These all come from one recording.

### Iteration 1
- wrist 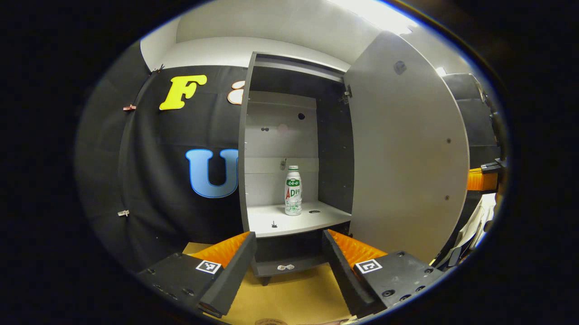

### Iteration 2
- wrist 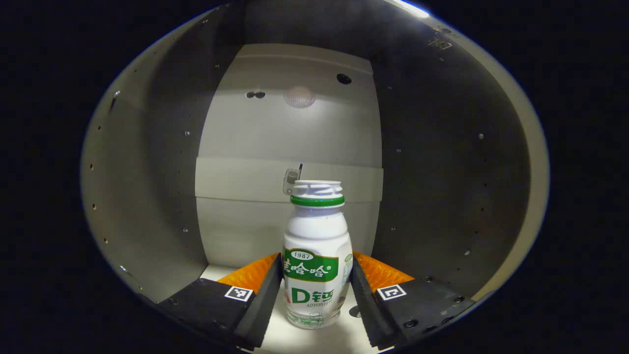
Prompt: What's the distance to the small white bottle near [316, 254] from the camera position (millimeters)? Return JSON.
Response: {"result_mm": 92}

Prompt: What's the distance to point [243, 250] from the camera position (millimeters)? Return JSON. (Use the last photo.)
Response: {"result_mm": 240}

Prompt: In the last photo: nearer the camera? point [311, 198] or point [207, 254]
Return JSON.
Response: {"result": "point [311, 198]"}

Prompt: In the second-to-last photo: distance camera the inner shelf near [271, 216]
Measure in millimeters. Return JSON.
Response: {"result_mm": 493}

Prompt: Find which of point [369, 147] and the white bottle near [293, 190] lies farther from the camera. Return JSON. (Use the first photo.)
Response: {"result": "white bottle near [293, 190]"}

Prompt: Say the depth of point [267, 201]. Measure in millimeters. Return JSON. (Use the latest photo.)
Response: {"result_mm": 247}

